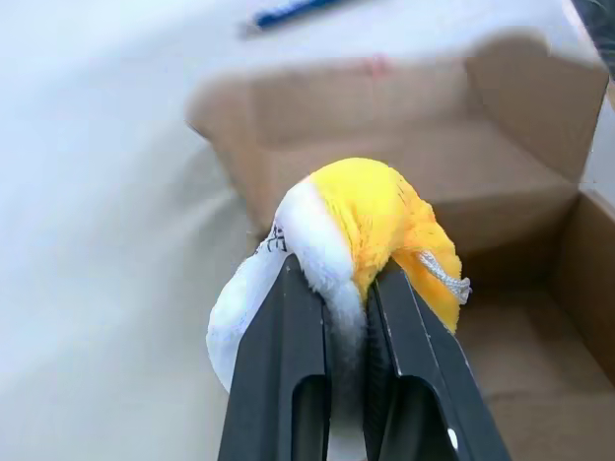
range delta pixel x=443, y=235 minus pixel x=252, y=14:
-9.7 inches
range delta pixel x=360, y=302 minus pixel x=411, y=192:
-1.3 inches
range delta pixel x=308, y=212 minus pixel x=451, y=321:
-1.0 inches
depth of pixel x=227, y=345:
3.5 inches
